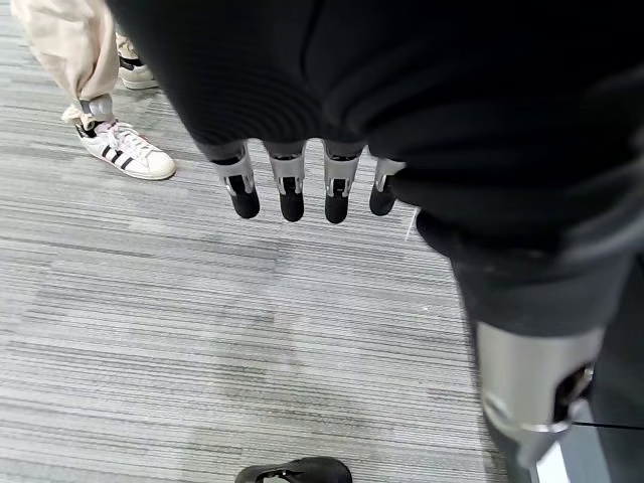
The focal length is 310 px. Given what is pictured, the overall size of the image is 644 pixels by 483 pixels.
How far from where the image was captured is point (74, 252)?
0.679 metres

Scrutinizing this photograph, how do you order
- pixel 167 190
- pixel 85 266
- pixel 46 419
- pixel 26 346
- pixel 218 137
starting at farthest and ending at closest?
pixel 167 190, pixel 85 266, pixel 26 346, pixel 46 419, pixel 218 137

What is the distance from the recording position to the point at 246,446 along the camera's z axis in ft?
1.740

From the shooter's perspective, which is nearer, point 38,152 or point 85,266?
point 85,266

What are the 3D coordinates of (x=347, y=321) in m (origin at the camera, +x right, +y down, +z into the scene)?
(0.040, 0.132, 0.669)

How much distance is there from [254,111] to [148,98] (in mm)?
1201

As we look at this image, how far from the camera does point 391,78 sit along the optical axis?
5.2 cm

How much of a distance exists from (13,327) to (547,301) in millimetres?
832

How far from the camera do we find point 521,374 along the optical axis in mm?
62

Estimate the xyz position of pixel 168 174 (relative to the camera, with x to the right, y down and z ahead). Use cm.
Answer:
(-42.0, -22.4, 82.3)

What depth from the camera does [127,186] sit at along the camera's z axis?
791mm

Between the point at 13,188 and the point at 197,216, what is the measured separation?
1.465ft

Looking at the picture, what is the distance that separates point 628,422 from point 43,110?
1.523 m

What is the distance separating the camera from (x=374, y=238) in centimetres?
79.7

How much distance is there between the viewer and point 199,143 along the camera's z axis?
0.089 meters

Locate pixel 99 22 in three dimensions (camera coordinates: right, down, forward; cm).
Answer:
(-46.0, -47.7, 62.0)

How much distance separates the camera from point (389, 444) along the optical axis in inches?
21.95

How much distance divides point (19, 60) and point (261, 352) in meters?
1.302

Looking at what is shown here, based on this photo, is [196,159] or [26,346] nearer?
[26,346]

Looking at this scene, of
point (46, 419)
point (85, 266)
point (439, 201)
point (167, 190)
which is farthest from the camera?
point (167, 190)

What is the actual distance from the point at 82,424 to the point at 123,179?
568 millimetres

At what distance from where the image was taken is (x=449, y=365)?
64.5 cm

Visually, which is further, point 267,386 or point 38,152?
point 38,152
